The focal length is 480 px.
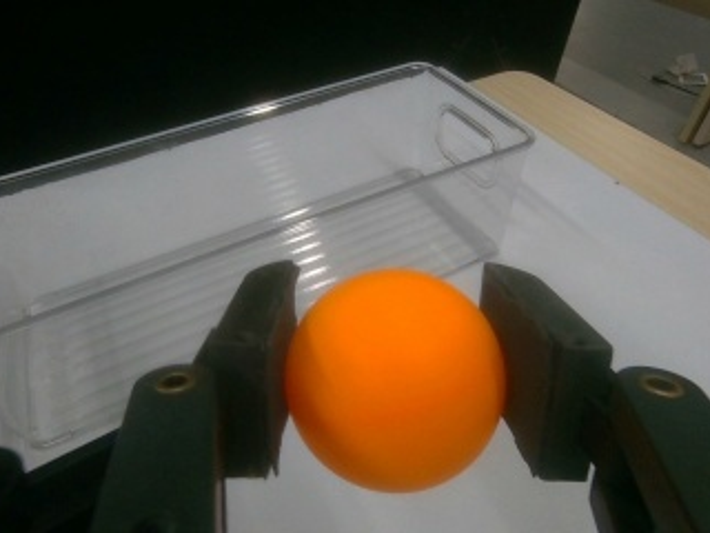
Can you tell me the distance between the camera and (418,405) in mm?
69

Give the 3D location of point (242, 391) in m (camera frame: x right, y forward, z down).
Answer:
(-0.015, 0.063, 0.016)

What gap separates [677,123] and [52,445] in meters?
1.923

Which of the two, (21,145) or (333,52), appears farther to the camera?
(333,52)

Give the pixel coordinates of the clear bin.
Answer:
[207,189]

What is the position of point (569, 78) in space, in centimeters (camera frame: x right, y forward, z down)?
(81.4, 184.7, -71.4)

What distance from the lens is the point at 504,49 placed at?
1261 millimetres

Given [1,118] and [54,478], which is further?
[1,118]

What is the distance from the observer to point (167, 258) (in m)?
0.276

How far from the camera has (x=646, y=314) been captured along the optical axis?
0.245 metres

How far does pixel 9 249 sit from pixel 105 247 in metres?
0.043

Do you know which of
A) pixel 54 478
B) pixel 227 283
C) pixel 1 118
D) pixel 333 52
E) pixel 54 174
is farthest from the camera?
pixel 333 52

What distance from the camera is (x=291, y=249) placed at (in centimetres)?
20.0

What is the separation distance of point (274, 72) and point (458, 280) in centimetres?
74.9

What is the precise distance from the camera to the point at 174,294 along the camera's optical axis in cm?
18.4

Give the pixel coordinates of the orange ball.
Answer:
(396, 376)

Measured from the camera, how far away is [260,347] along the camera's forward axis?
62 mm

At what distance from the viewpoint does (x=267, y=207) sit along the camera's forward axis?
29.5 centimetres

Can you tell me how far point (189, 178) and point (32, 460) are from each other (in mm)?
149
